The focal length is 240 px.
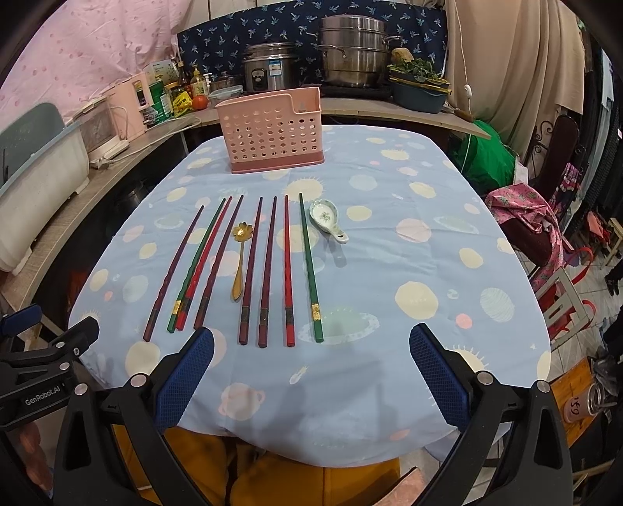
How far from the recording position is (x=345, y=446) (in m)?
0.150

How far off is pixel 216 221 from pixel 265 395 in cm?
25.9

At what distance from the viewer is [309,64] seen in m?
0.962

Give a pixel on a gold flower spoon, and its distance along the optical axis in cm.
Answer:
(239, 260), 28.5 cm

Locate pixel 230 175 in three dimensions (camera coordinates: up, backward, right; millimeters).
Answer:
(170, -439, -165)

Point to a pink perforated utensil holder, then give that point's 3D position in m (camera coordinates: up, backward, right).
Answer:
(270, 130), at (0.234, -0.382, -0.076)

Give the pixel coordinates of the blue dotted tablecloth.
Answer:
(389, 257)

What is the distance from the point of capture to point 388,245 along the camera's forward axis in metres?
0.286

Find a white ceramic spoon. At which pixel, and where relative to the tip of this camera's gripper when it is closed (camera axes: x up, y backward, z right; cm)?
[329,220], offset (9.2, -19.2, 2.0)

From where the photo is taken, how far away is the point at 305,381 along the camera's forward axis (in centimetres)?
18.7

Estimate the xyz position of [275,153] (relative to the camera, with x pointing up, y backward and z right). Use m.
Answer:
(0.203, -0.420, -0.070)

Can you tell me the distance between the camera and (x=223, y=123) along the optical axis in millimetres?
368

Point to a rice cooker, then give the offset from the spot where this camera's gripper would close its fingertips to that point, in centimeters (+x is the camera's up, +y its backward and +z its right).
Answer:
(270, 68), offset (84.0, -62.6, -17.8)

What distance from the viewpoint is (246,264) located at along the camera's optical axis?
280mm

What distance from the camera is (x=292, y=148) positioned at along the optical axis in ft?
1.358

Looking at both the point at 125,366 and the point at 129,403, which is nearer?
the point at 129,403

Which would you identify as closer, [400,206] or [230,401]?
[230,401]

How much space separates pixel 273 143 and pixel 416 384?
42.5cm

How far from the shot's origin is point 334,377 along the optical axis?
188 mm

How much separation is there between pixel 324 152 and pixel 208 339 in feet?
1.522

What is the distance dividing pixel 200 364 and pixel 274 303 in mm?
150

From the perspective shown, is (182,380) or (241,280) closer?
(182,380)
